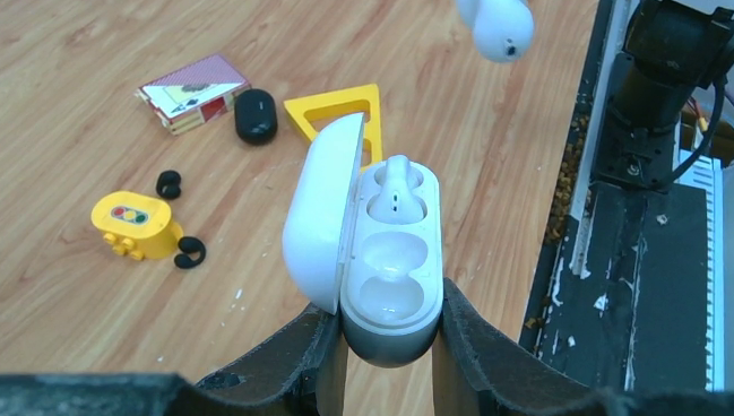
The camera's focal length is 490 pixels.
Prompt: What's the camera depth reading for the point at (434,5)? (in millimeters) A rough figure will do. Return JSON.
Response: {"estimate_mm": 621}

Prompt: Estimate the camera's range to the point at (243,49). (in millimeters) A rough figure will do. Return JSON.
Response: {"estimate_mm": 568}

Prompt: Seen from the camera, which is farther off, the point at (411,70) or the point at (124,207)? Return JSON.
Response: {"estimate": "point at (411,70)"}

